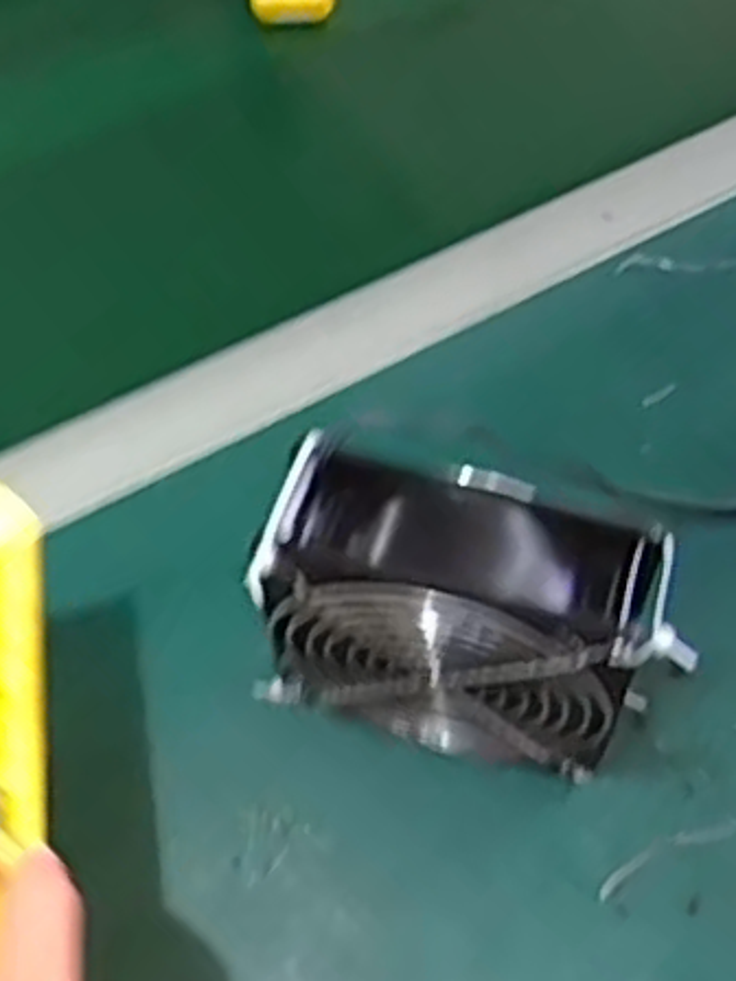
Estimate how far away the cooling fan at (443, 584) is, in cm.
41.6
